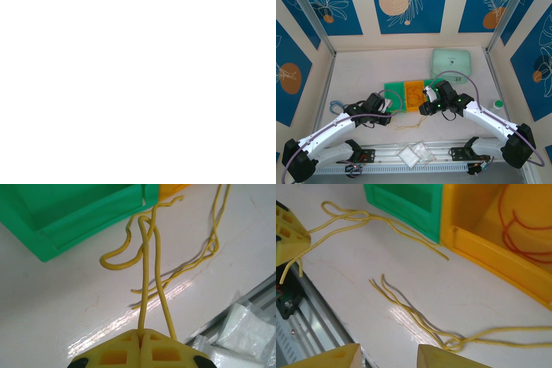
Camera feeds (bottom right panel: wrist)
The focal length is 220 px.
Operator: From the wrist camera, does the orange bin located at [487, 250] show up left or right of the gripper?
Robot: Right
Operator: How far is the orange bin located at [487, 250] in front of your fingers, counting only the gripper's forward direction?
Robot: 10 cm
